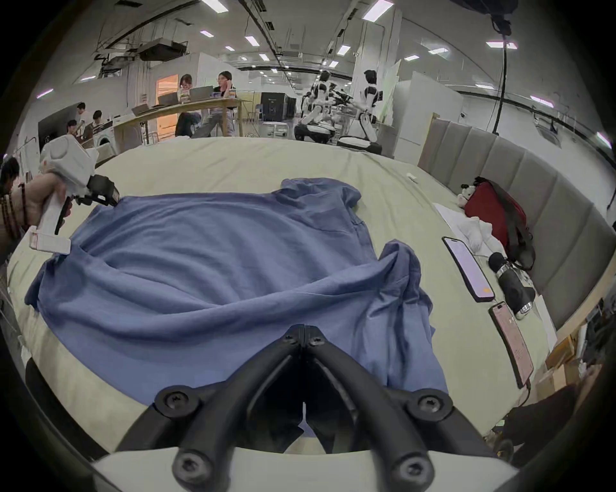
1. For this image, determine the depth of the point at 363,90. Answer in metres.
1.923 m
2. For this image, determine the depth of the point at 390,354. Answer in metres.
0.132 m
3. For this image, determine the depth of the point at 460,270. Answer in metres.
0.255 m
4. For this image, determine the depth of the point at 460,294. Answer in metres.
0.212 m
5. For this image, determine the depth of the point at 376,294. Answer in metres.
0.177 m
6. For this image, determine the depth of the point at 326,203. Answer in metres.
0.308 m
